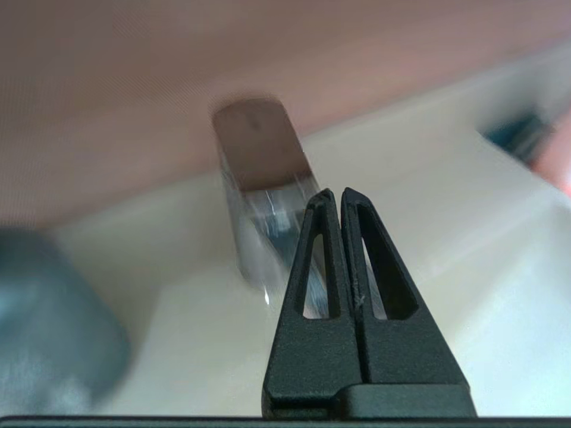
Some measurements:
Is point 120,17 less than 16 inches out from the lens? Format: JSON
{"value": true}
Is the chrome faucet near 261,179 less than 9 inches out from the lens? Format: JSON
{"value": true}
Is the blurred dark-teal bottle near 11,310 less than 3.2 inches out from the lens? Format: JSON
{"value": false}
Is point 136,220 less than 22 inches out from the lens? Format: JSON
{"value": true}
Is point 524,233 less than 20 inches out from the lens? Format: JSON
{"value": true}
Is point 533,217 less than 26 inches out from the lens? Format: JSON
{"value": true}
